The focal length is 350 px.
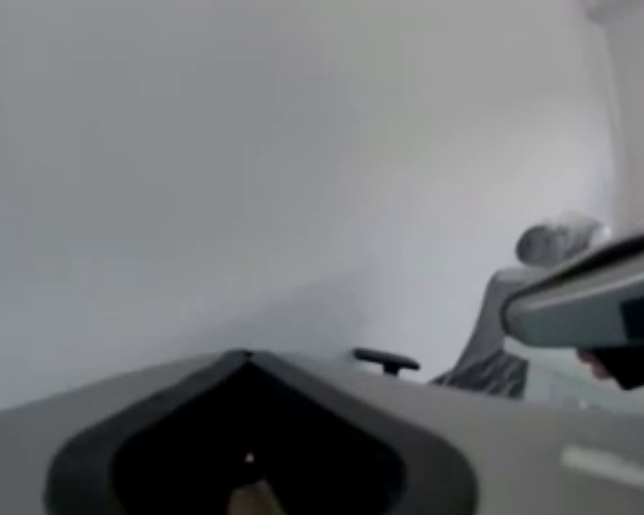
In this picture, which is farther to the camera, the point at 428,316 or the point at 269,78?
the point at 428,316

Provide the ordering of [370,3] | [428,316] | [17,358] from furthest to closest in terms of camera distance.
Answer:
[428,316]
[370,3]
[17,358]

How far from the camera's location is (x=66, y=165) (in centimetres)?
65.6

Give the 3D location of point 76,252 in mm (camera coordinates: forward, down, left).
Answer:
(709, 12, 570)

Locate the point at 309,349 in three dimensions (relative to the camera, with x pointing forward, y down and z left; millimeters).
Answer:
(1114, 282, 34)

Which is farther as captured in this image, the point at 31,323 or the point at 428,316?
the point at 428,316

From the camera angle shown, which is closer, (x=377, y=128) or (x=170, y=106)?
(x=170, y=106)

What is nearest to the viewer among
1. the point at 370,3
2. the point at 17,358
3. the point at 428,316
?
the point at 17,358

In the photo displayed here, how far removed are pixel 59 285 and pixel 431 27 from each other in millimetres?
1521

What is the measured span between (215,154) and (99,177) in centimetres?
30.0

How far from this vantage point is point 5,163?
57.6 cm

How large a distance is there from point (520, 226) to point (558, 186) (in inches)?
18.85

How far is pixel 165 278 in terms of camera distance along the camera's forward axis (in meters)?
0.841

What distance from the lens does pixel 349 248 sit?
1.129 metres

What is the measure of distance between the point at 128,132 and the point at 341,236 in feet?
2.256

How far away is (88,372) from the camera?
0.775 metres

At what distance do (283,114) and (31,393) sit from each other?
1014mm

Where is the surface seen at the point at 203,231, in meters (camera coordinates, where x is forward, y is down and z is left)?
(0.870, -0.060, 0.300)

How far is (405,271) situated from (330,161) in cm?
48.8

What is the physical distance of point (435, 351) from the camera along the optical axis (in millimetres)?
1446

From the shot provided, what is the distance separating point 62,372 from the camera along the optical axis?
0.740 metres

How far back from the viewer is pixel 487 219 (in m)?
1.512

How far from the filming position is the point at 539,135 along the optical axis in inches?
67.31
